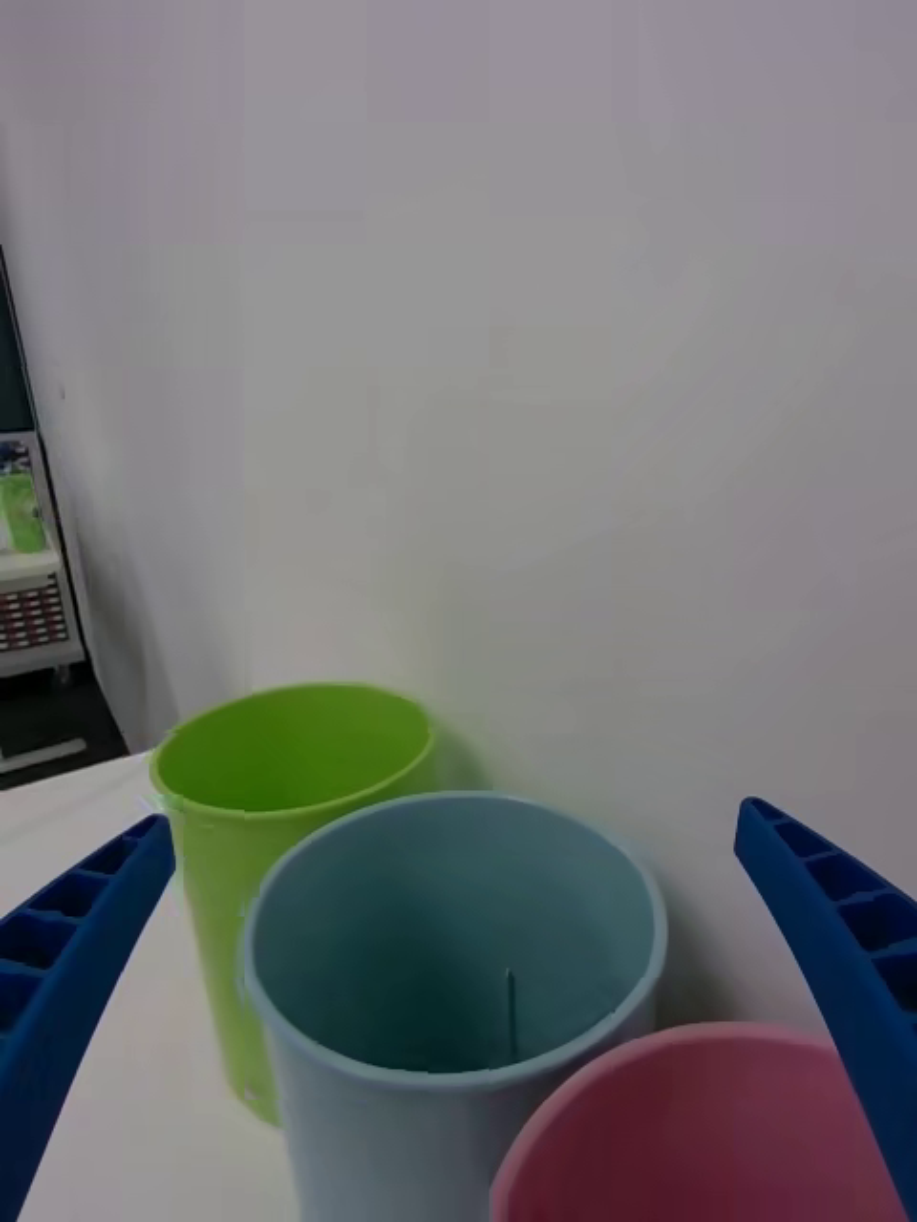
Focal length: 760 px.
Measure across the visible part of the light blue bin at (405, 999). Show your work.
Actual size ≈ 13.3 cm
Edge pixels: (256, 1007), (652, 1007)
Size in the image = 652 - 256 = 396 px
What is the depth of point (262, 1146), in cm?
43.3
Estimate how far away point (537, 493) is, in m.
0.36
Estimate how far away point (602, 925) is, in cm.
33.3
